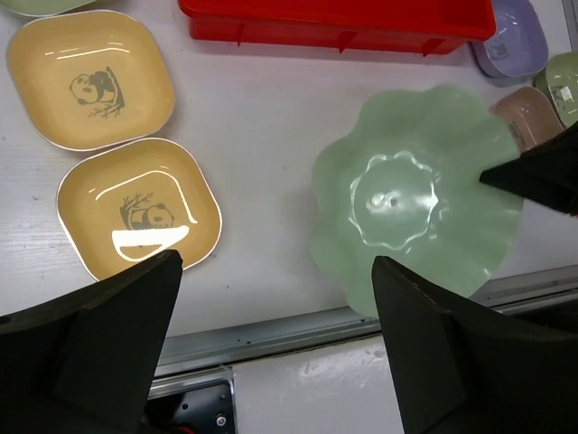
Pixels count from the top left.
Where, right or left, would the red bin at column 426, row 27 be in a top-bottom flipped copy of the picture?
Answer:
right
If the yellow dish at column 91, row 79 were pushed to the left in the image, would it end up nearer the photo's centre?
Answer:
no
